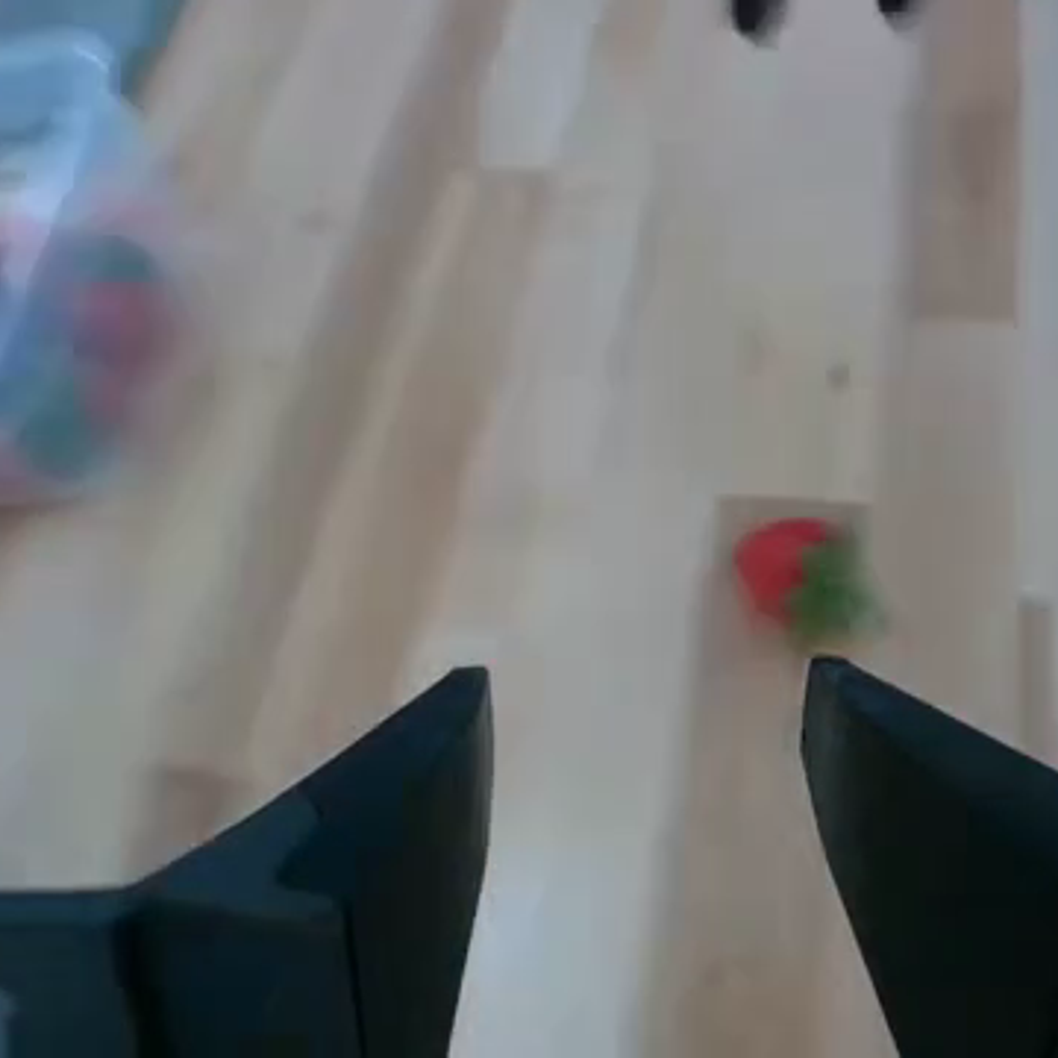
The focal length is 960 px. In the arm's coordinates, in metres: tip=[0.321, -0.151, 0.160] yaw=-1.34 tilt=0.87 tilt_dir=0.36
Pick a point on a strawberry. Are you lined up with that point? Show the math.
Strawberry: pixel (794, 556)
Where the gripper would land, going straight down: (692, 917)
Gap right in the image: about 0.037 m
Gap up in the image: about 0.090 m
Image right, in the arm's axes = (cos(yaw), sin(yaw)) = (cos(-1.34), sin(-1.34)) = (0.229, -0.973)
Image up, in the arm's axes = (-sin(yaw), cos(yaw)) = (0.973, 0.229)
Move = gap right * image right + gap up * image up = 0.037 * (0.229, -0.973) + 0.090 * (0.973, 0.229) = (0.096, -0.015) m
Goal = tip + move = (0.321, -0.151) + (0.096, -0.015) = (0.417, -0.166) m
Distance to move = sqrt(0.096^2 + (-0.015)^2) = 0.097 m
Lined up (within 0.02 m)? 0.097 >= 0.02, so no
